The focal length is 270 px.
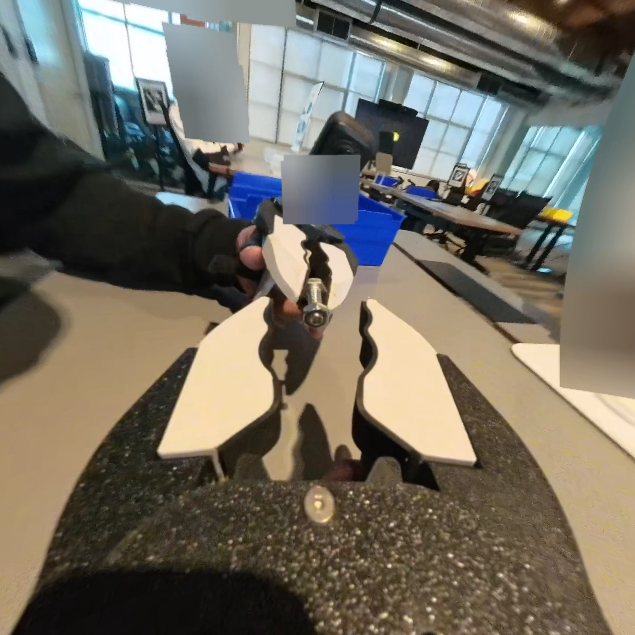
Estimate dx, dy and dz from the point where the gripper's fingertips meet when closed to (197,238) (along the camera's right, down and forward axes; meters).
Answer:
(-0.132, -0.077, 0.151)

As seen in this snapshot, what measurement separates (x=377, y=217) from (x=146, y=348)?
39.1 centimetres

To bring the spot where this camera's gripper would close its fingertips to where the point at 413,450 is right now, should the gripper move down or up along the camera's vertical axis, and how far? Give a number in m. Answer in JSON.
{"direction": "down", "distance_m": 0.041}

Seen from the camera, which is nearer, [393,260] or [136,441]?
[136,441]

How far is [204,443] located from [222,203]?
756 millimetres

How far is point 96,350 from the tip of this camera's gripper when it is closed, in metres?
0.206

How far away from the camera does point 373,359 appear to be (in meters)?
0.087

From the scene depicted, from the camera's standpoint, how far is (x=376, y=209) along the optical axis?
1.815 ft

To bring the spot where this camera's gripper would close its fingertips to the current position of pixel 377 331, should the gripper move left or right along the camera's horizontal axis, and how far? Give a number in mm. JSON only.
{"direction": "right", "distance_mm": 23}

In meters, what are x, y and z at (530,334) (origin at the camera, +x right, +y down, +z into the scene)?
(0.326, 0.027, 0.408)

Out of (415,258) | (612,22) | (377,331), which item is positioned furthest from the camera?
(612,22)

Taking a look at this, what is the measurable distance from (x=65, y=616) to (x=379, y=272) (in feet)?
1.673

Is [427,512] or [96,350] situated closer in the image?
[427,512]

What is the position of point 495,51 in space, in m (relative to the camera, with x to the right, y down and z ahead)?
(2.907, -4.340, 4.340)

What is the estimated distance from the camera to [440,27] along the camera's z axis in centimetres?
409.7

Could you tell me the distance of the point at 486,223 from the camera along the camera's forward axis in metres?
2.244

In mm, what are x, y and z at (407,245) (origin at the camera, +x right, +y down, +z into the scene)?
(241, -194, 714)

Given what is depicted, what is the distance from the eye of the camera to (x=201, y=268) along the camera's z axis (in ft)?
0.969

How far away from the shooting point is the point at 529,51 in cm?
411.9

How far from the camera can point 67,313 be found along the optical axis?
254 millimetres

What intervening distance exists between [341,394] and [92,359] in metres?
0.207

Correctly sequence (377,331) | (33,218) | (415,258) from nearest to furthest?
(377,331)
(33,218)
(415,258)

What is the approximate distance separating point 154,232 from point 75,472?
234mm

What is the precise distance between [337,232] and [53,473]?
260mm

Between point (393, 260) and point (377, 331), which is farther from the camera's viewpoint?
point (393, 260)

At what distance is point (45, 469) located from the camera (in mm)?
149

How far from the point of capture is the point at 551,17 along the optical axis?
379.7 centimetres
